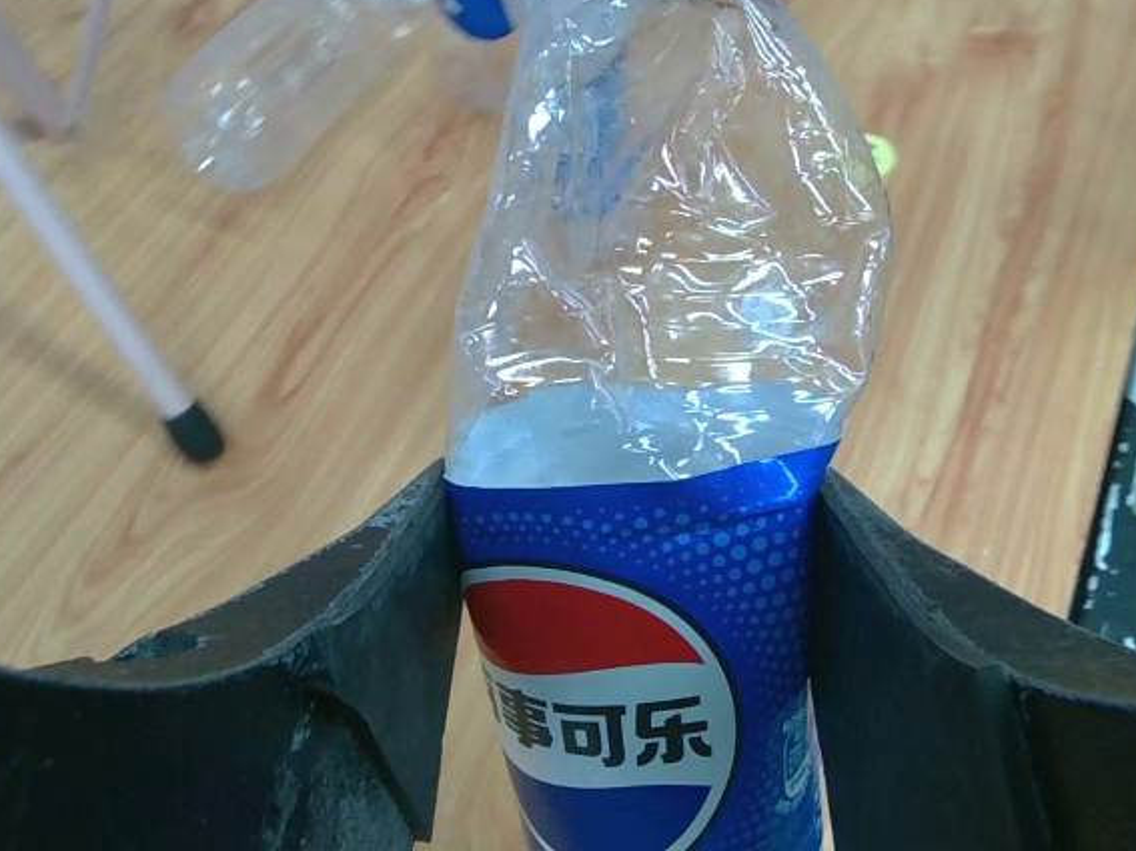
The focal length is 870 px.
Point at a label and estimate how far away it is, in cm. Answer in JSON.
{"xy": [634, 581], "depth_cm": 11.7}
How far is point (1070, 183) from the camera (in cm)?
47.6
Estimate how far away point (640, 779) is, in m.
0.13
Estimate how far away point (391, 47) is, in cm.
48.4
